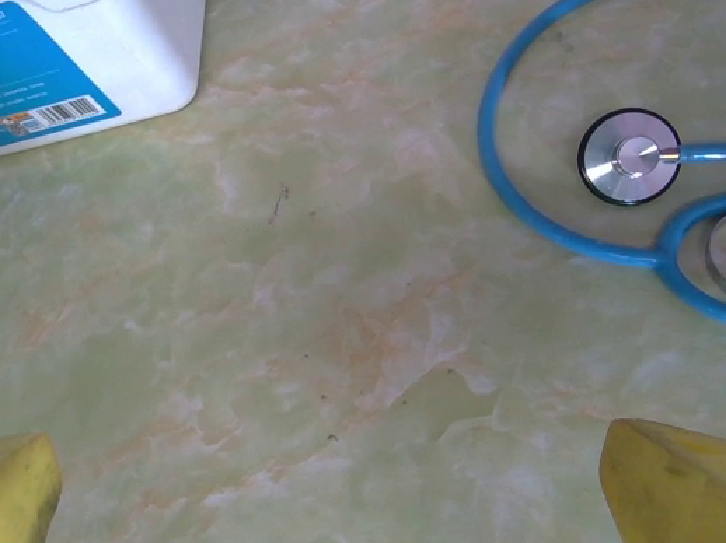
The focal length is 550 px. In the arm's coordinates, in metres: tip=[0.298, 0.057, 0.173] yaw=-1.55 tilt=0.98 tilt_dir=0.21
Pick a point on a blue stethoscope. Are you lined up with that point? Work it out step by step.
Blue stethoscope: at (629, 156)
Spot straight below the gripper: (436, 510)
Offset right in the picture ≈ 0.110 m
Offset up in the picture ≈ 0.142 m
Picture right, in the arm's axes = (cos(yaw), sin(yaw)) = (cos(-1.55), sin(-1.55)) = (0.021, -1.000)
Picture up, in the arm's axes = (-sin(yaw), cos(yaw)) = (1.000, 0.021)
Move = offset right × picture right + offset up × picture up = 0.110 × (0.021, -1.000) + 0.142 × (1.000, 0.021) = (0.144, -0.107) m
New position = tip + move = (0.298, 0.057) + (0.144, -0.107) = (0.442, -0.050) m
Length of the move = √(0.144² + (-0.107)²) = 0.179 m
Lined up (within 0.02 m)? 0.179 ≥ 0.02, so no
